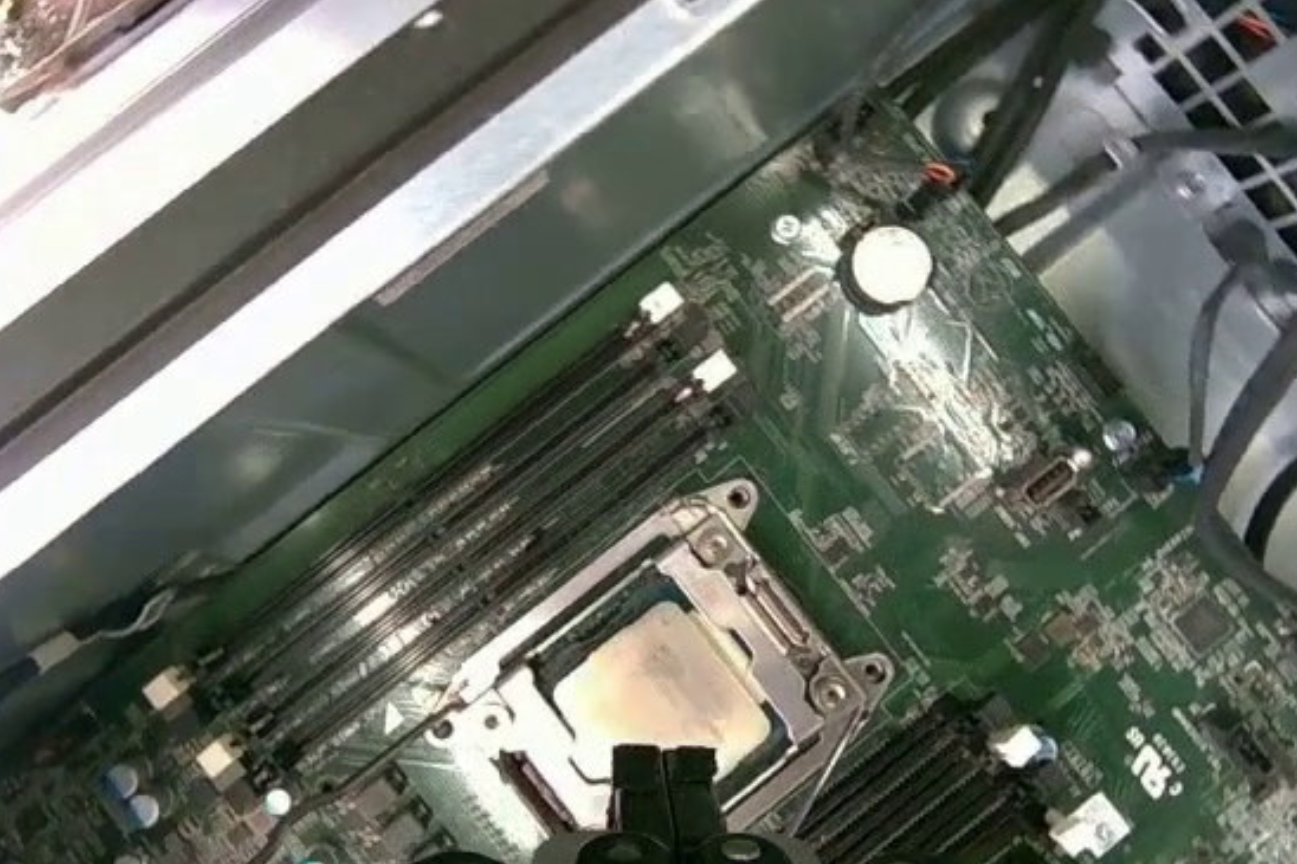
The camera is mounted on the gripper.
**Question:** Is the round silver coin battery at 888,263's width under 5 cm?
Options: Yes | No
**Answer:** Yes

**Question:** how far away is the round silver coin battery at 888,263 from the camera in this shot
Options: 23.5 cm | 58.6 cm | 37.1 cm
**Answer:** 23.5 cm

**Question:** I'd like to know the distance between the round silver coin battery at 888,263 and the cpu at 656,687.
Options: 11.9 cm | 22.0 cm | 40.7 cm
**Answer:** 11.9 cm

